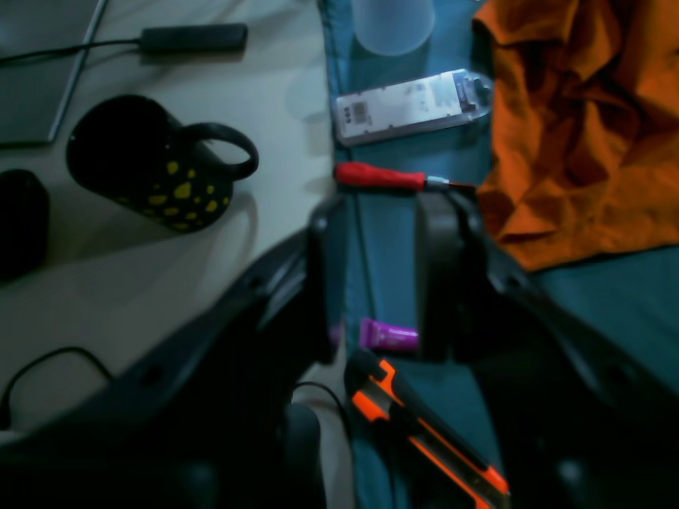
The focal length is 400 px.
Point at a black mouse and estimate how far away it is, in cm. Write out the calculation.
Position in the image: (12, 211)
Opposite edges: (12, 170), (12, 278)
Size in pixels = 278 - 170 = 108 px
Actual size ≈ 10.4 cm
Depth = focal length × actual size / size in pixels = 400 × 10.4 / 108 = 38.5 cm
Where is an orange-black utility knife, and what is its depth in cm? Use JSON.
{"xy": [387, 402], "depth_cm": 28.9}
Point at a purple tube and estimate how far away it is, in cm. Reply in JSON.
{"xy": [384, 337], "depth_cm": 30.6}
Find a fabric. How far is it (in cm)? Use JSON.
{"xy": [672, 110], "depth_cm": 30.7}
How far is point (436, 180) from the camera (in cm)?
33.9
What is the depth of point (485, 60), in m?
0.377
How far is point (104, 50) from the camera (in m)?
0.436
